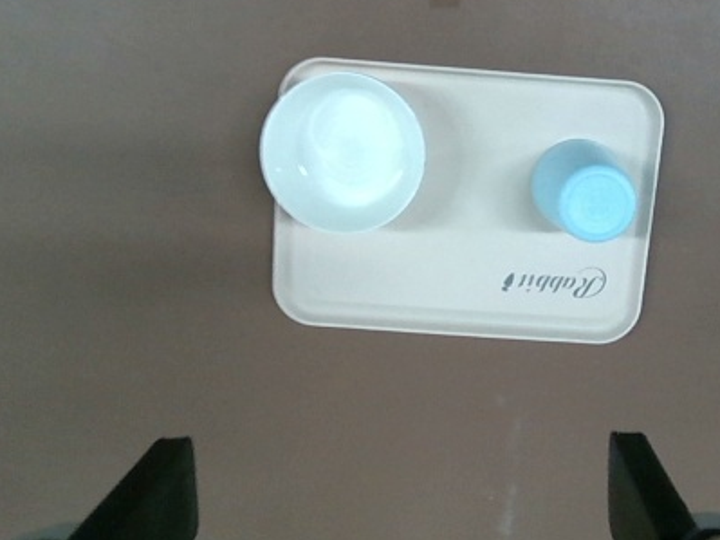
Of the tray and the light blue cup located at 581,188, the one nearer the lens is the light blue cup.
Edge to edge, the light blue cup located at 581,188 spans 6.3 centimeters.
